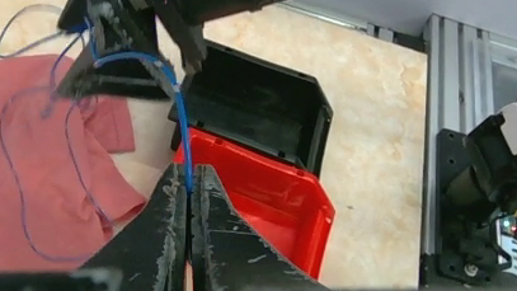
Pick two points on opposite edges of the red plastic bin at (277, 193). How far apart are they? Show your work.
Actual span ≈ 16.5 cm
Opposite edges: (208, 132), (327, 241)
Span in the image = √((327 - 208)² + (241 - 132)²) = 161 px
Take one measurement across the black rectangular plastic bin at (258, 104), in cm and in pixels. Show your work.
Actual span ≈ 18.0 cm
Opposite edges: (188, 76), (327, 131)
Span in the image = √((327 - 188)² + (131 - 76)²) = 149 px
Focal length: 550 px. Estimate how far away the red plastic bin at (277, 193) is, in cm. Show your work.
Depth = focal length · actual span / span in the image = 550 · 16.5 / 161 = 56.4 cm
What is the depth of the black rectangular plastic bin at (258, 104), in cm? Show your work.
Depth = focal length · actual span / span in the image = 550 · 18.0 / 149 = 66.4 cm
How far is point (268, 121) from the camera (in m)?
0.68
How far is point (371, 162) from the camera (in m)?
0.68
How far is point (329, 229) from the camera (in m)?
0.57
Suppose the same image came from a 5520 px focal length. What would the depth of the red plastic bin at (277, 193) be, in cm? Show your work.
Depth = focal length · actual span / span in the image = 5520 · 16.5 / 161 = 565.7 cm
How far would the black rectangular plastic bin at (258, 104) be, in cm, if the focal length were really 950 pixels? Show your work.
Depth = focal length · actual span / span in the image = 950 · 18.0 / 149 = 114.8 cm
